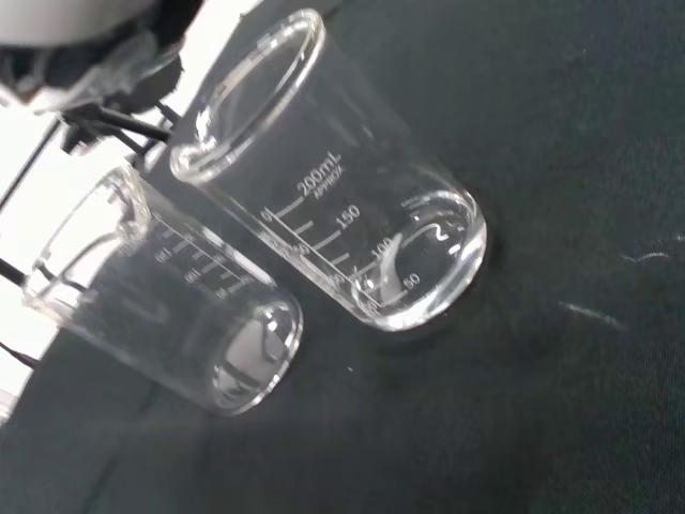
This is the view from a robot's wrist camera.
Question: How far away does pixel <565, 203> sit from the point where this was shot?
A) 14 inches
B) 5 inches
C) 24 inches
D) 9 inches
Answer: D

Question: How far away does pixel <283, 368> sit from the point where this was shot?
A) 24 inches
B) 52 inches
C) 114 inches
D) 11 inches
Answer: D

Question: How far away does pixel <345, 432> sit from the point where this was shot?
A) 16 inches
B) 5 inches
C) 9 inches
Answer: C

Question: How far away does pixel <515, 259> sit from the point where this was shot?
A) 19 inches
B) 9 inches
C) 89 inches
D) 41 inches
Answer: B

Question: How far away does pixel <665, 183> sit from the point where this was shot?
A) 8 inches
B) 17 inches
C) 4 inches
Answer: A

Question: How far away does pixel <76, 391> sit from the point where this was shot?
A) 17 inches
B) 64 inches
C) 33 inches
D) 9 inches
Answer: A

